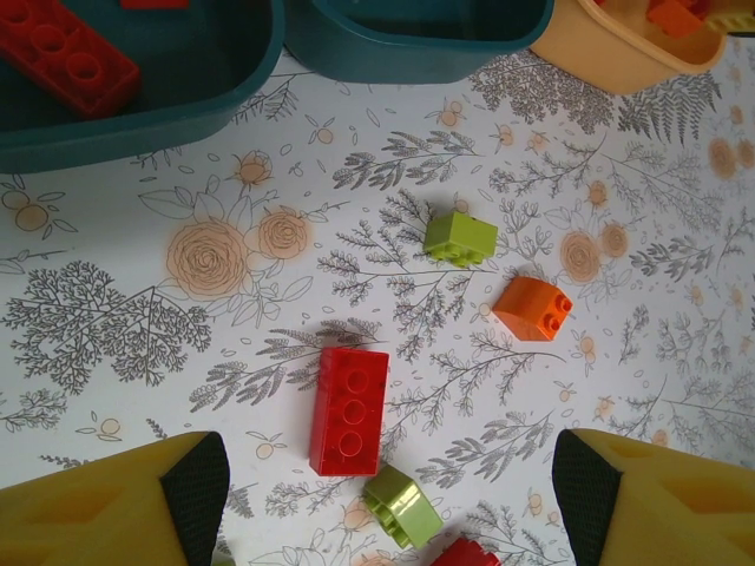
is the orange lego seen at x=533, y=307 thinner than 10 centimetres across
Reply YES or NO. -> YES
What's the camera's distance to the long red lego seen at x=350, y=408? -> 23.6 centimetres
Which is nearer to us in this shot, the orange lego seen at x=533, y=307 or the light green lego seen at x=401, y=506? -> The light green lego
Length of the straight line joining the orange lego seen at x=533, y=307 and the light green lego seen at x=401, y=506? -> 14.3 centimetres
